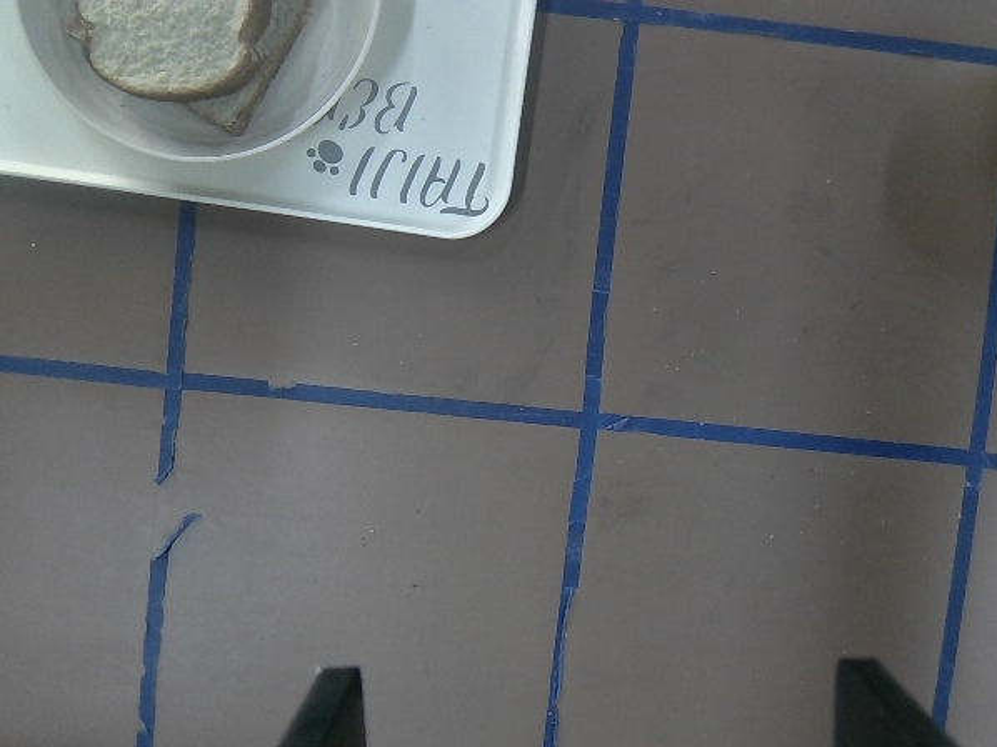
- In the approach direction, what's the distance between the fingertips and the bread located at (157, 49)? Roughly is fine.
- 11 in
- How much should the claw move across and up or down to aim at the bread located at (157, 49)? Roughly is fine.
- left: 8 in, up: 8 in
